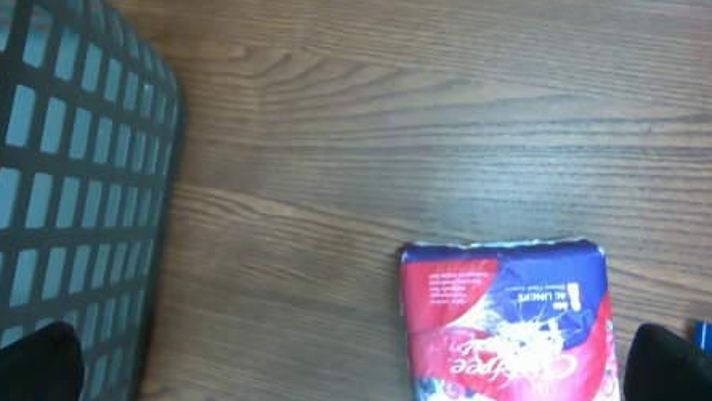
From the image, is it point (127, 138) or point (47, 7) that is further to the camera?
point (127, 138)

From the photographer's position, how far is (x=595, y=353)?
13.29 inches

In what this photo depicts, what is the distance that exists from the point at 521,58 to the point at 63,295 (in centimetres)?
35.6

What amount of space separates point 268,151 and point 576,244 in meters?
0.243

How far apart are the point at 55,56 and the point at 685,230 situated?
42.2cm

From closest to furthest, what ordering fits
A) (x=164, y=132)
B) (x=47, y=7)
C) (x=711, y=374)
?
(x=711, y=374) → (x=47, y=7) → (x=164, y=132)

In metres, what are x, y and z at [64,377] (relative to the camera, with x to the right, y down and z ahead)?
(-0.051, 0.031, 0.092)

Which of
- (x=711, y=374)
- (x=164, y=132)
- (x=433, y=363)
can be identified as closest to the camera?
(x=711, y=374)

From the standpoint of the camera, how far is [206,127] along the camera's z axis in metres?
0.436

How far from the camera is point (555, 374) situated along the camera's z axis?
1.108ft

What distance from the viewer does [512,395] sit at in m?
0.341

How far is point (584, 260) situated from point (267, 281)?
9.26 inches

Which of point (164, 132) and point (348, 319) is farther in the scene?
point (348, 319)

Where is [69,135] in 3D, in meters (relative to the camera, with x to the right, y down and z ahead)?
(-0.145, -0.033, 0.258)

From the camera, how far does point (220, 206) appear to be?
43.0 centimetres

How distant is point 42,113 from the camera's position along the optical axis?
0.765 ft

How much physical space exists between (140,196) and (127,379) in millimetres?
146

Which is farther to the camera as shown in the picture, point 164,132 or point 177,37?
point 177,37

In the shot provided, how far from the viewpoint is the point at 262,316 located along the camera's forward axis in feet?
1.381

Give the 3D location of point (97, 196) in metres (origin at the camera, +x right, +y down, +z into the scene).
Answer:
(-0.149, -0.002, 0.296)

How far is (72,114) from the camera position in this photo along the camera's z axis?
0.844ft

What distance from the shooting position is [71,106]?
256 mm

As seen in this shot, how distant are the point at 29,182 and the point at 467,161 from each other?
0.295 meters
